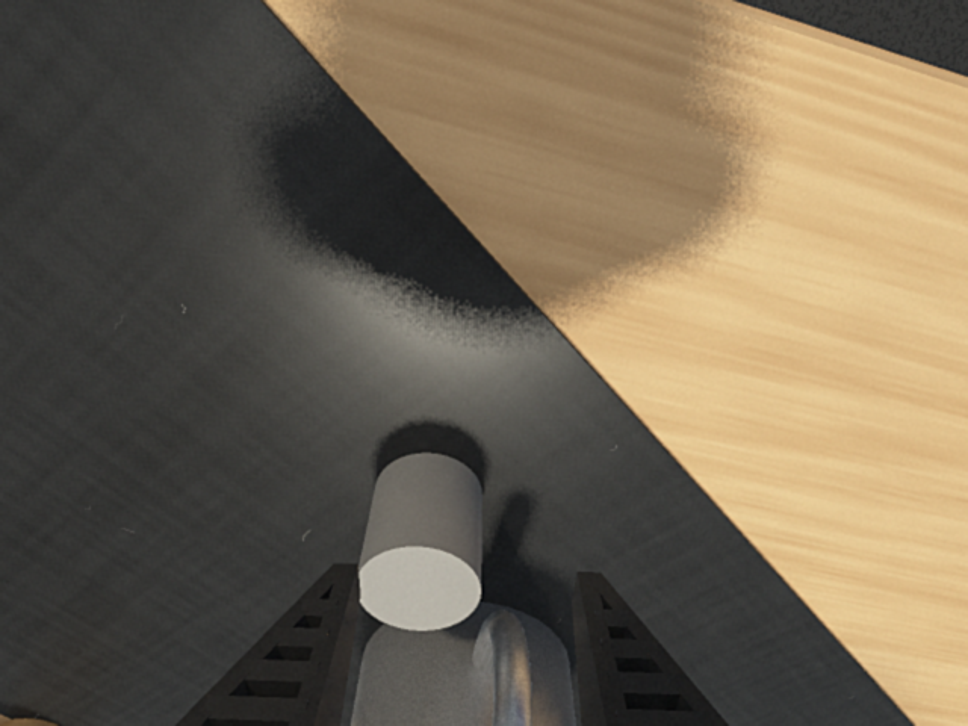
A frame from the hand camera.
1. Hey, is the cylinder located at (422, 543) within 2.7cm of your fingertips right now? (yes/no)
no
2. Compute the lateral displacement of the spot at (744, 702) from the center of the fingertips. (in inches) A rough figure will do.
Probably 4in right.
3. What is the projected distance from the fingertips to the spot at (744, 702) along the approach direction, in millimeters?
The spot at (744, 702) is 73mm ahead.
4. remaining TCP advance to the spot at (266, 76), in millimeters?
73mm ahead.
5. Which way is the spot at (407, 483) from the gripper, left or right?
Left, no doubt.
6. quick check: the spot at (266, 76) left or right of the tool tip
That's left.
